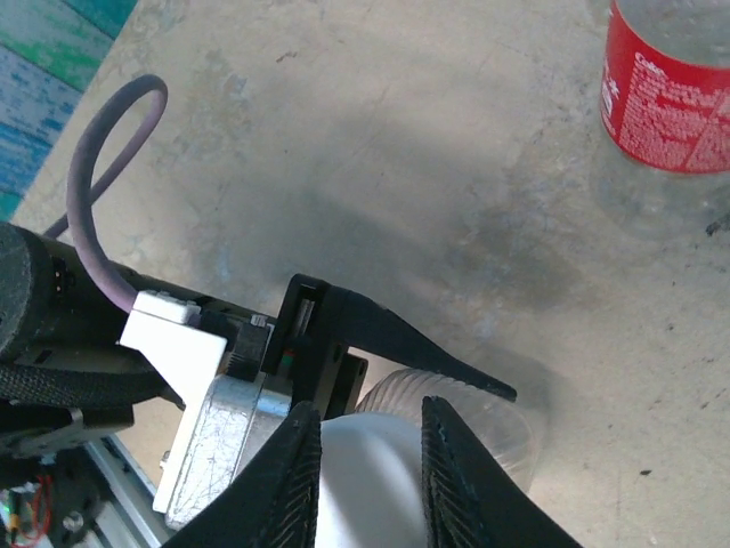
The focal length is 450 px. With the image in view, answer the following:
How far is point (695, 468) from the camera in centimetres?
22.9

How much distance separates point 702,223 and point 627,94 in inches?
5.96

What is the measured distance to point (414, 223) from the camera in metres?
0.322

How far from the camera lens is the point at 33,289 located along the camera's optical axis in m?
0.145

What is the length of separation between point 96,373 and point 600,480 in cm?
25.6

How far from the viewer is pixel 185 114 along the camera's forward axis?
0.446m

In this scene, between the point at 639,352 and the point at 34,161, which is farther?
the point at 34,161

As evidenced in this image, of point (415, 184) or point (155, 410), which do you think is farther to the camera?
point (155, 410)

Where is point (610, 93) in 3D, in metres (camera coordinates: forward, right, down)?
(0.158, 0.088, -0.064)

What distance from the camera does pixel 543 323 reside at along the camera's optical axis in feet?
0.898

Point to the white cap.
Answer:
(365, 474)

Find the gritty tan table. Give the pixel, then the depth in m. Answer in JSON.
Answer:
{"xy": [399, 148], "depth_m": 0.339}

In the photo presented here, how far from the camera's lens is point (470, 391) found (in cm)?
17.9

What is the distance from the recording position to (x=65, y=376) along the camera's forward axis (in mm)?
159

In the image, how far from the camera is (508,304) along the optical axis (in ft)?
0.933

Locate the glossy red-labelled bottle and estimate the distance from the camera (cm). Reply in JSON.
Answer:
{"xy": [673, 87], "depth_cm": 12.6}

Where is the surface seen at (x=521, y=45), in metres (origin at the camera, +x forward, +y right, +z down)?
(0.317, 0.112, -0.162)

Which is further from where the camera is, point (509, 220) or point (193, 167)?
point (193, 167)

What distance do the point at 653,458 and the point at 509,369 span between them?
8.6 centimetres
